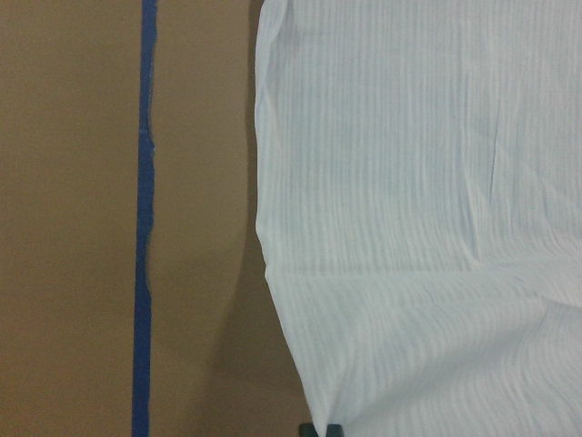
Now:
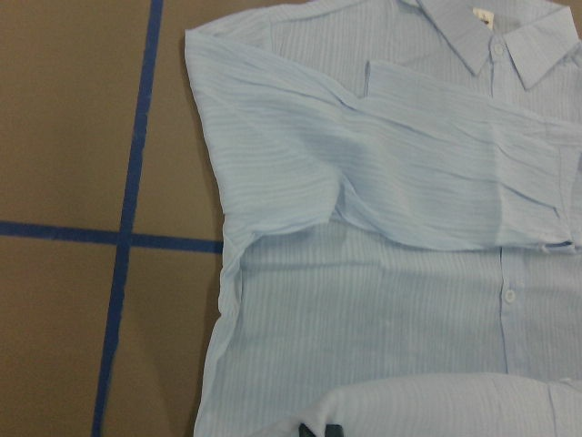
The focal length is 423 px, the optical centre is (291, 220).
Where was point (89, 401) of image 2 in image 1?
[132, 111]
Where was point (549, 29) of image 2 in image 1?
out of view
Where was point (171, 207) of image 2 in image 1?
out of view
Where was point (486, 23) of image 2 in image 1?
out of view
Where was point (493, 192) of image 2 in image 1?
out of view
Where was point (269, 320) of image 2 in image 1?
[319, 35]
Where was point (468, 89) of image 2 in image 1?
out of view
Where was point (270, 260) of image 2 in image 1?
out of view
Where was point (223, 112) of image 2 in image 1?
out of view
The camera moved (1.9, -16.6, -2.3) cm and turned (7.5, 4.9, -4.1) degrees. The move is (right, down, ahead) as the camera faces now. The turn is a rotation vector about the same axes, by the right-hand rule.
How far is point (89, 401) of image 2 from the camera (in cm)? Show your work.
In image 1: (132, 111)
Lens distortion: small
With the camera's turn undone = (132, 111) rotated by (-7.5, -4.9, 4.1) degrees = (101, 153)
Parallax in y = 153 − 401 = -248 px
Pixels from centre = 153 − 220 = -67 px
Depth = (focal length × move down − pixels from centre × move ahead) / parallax = (423 × (-16.6) − (-67) × (-2.3)) / (-248) = (-7021.8 − 154.1) / (-248) = -7175.9 / (-248) = 28.9 cm
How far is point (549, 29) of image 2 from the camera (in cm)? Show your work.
In image 1: out of view, so can't triangulate
Estimated depth ≈ 47.9 cm
